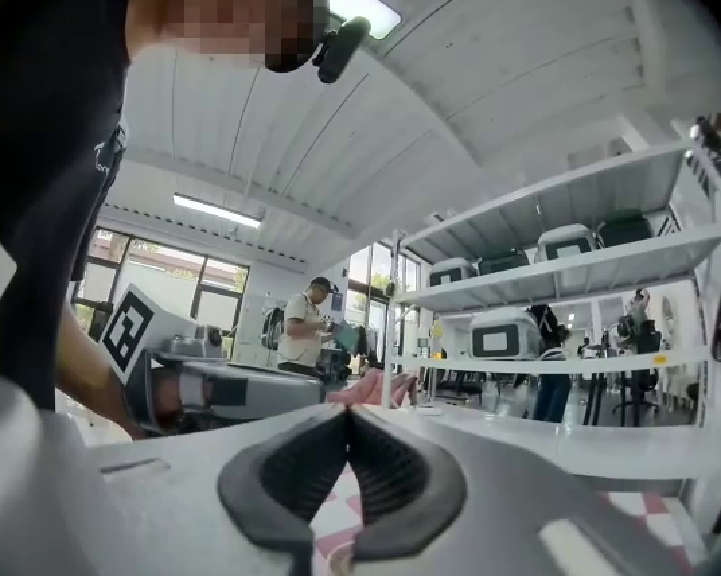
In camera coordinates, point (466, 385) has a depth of 211cm.
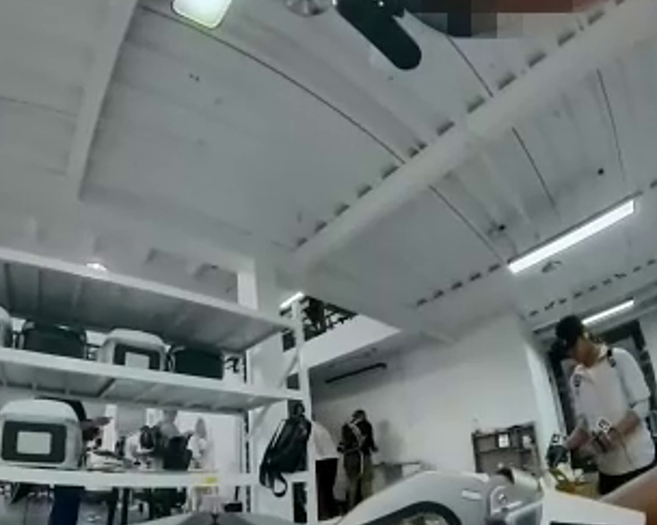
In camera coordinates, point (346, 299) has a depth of 392cm.
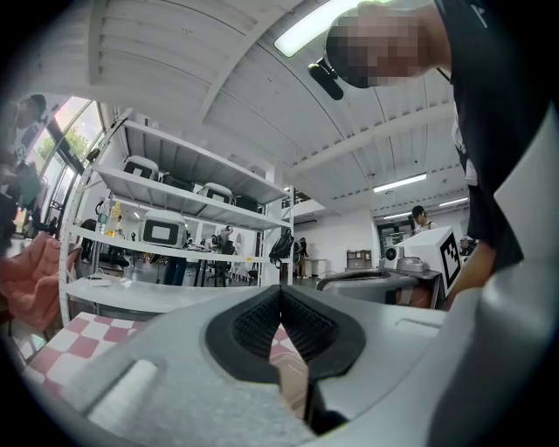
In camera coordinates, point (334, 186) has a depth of 368cm.
